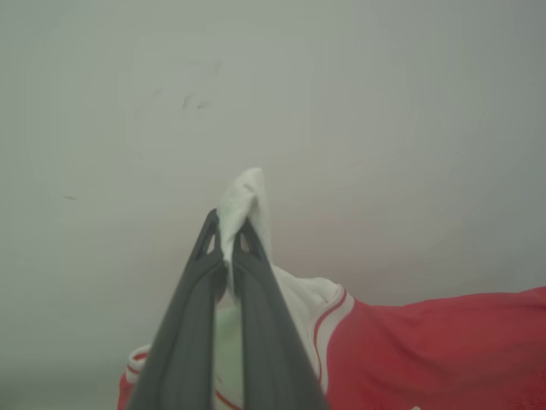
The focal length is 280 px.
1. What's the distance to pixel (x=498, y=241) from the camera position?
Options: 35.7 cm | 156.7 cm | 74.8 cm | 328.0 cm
35.7 cm
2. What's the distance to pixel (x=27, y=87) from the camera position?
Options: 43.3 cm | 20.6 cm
20.6 cm
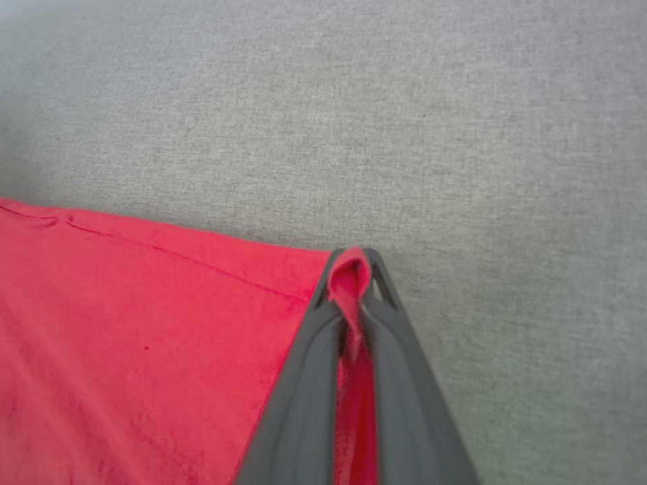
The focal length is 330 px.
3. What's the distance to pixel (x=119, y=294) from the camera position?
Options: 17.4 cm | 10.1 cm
17.4 cm
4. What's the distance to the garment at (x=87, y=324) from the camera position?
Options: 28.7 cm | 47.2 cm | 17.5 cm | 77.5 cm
17.5 cm
